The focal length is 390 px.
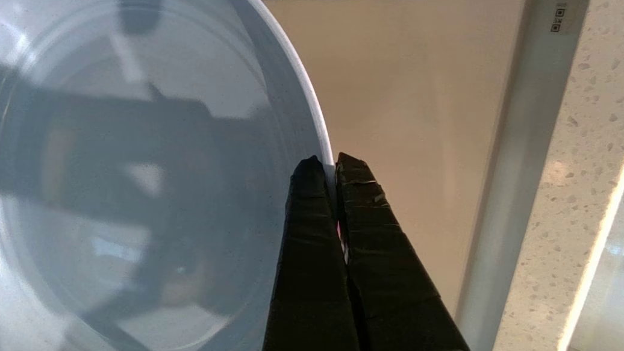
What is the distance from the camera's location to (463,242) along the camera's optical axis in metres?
0.278

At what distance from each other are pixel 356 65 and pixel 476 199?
131 mm

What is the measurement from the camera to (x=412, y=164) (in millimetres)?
291

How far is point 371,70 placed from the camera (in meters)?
0.294

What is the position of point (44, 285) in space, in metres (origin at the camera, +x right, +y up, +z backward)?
(-0.123, -0.050, -0.175)

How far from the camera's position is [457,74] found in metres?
0.254

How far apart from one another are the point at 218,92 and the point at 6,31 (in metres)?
0.094

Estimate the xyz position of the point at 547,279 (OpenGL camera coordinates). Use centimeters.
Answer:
(14.8, -6.6, -24.9)

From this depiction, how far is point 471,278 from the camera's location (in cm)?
28.1

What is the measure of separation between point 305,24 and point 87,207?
0.729 feet

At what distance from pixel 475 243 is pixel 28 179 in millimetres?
267

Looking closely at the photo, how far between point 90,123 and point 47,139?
2.3 centimetres

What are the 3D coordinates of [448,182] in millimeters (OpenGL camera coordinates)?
(94, -5, -275)

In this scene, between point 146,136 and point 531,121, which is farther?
point 531,121

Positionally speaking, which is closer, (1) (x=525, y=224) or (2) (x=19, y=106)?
(2) (x=19, y=106)

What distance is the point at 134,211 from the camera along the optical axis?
174mm

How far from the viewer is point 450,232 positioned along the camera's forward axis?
283mm

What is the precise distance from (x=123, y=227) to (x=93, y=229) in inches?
0.62

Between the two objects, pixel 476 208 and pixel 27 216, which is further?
pixel 476 208

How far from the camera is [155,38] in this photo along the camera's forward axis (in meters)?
0.158

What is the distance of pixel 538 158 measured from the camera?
238 mm
